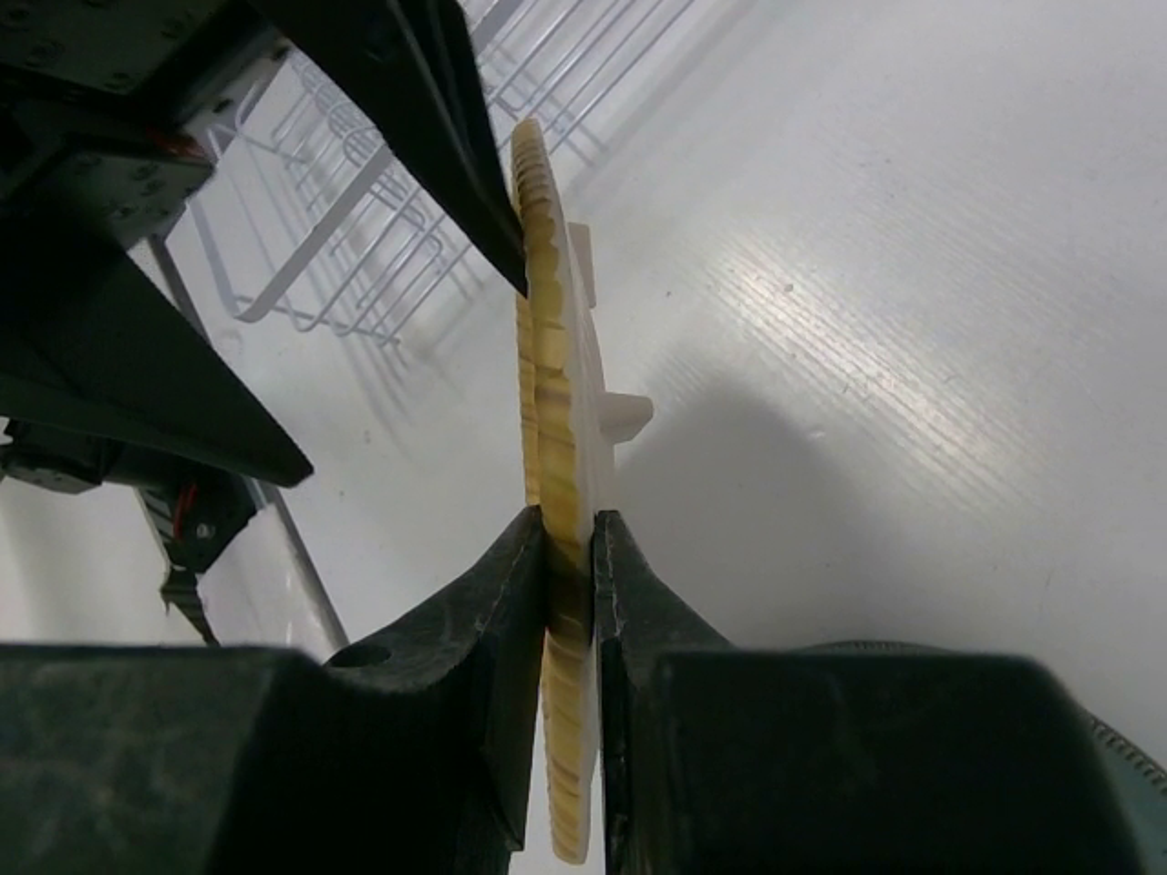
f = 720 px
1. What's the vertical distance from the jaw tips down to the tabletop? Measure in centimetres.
around 18.4 cm
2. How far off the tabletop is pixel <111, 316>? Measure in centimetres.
around 23.1 cm
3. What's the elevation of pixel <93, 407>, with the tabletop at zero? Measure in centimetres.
around 23.6 cm
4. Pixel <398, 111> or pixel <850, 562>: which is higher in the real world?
pixel <398, 111>
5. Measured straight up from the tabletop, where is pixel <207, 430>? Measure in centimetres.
around 20.7 cm
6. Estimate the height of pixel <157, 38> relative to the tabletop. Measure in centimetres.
around 26.2 cm
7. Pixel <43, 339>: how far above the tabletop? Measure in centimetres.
around 24.6 cm
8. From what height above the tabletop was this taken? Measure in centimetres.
around 30.9 cm
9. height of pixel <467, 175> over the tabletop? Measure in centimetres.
around 21.6 cm
